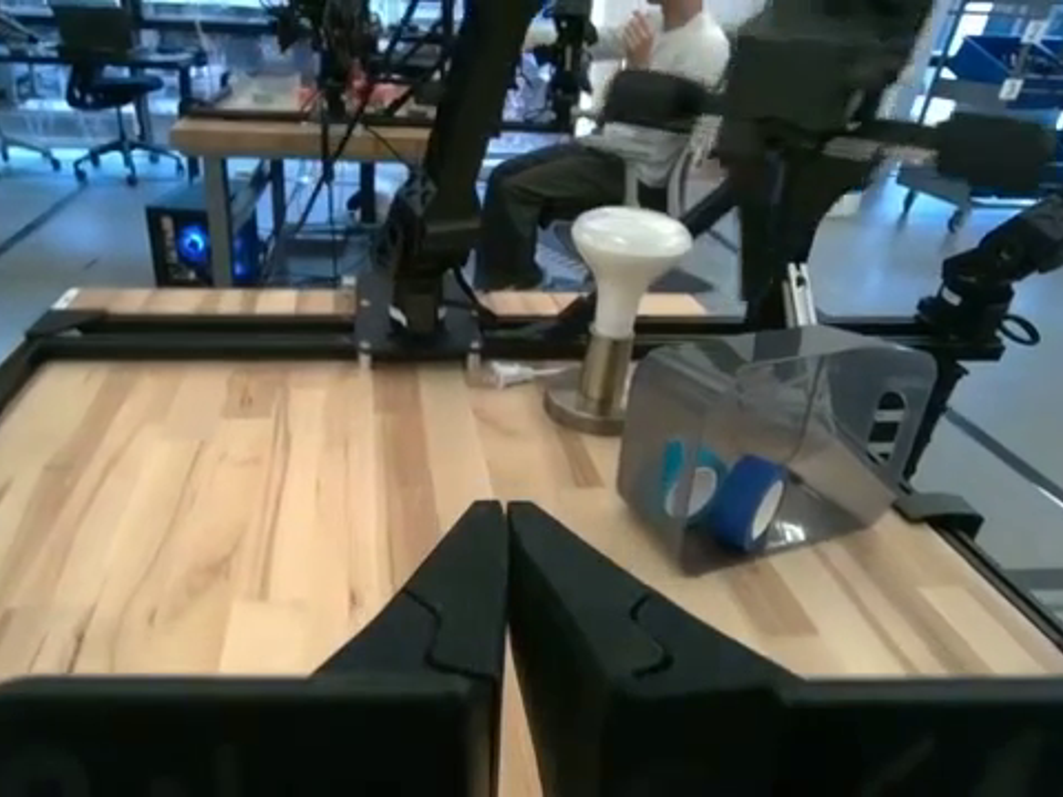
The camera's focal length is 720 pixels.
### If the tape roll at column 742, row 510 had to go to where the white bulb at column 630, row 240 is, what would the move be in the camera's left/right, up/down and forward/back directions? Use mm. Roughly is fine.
54 to the left / 195 up / 77 forward

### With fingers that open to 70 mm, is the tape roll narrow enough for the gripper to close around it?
yep

